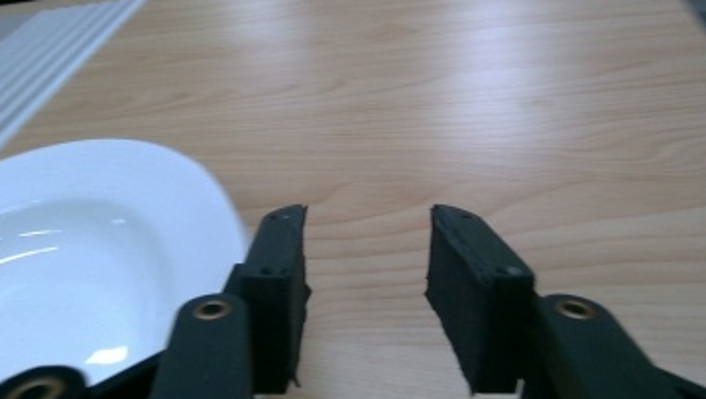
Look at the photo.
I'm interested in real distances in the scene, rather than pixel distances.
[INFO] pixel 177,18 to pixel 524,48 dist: 12.8 inches
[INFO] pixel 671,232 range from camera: 6.9 inches
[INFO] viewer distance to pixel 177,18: 16.6 inches
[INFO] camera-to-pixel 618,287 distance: 6.4 inches
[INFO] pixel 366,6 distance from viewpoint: 14.2 inches
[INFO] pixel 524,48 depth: 11.1 inches
